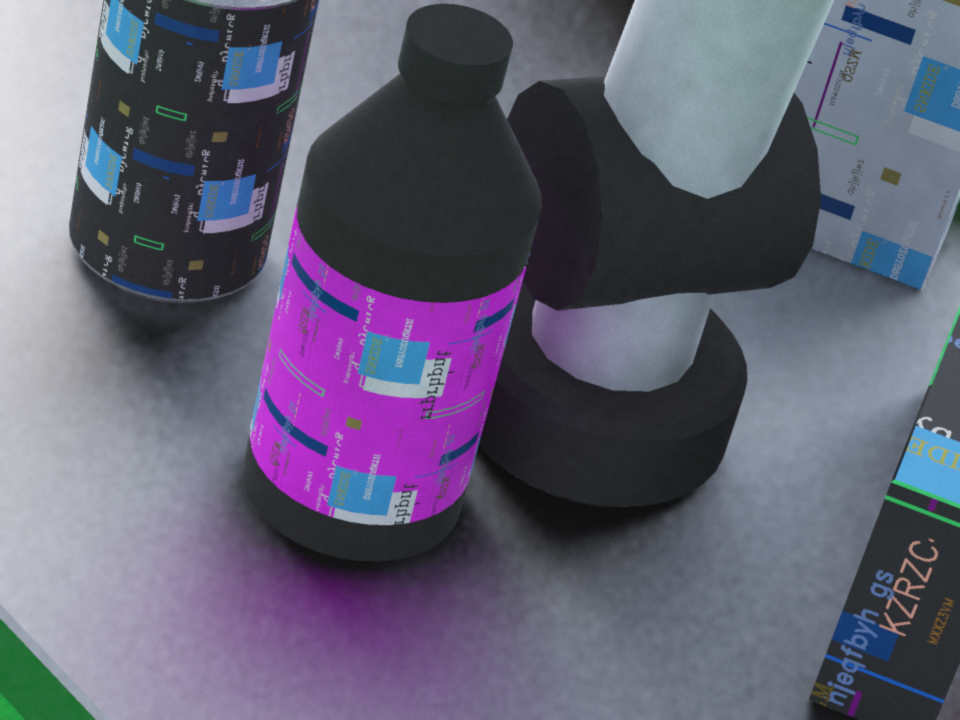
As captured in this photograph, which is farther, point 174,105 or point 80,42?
point 80,42

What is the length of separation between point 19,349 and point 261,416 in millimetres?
95

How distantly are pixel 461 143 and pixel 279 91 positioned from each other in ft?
0.411

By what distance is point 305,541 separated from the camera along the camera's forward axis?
0.940 meters

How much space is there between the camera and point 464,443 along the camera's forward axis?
3.050 ft

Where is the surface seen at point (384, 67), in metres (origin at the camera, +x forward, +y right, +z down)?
(1.152, -0.035, -0.107)

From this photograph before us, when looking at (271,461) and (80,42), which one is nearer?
(271,461)

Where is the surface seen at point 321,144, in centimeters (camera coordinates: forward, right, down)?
(89.1, -4.5, -6.1)

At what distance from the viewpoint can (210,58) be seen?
3.133ft

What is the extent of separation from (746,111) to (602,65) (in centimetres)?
28.6

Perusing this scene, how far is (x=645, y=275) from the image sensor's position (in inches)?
36.68

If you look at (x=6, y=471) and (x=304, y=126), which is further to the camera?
(x=304, y=126)

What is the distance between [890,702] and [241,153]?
263 millimetres

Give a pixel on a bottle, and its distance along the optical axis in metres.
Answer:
[395, 301], 0.880 metres

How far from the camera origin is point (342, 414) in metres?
0.908

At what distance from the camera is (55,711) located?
2.910 feet

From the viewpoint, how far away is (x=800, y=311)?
108.7 cm

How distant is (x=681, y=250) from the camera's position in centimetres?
93.0
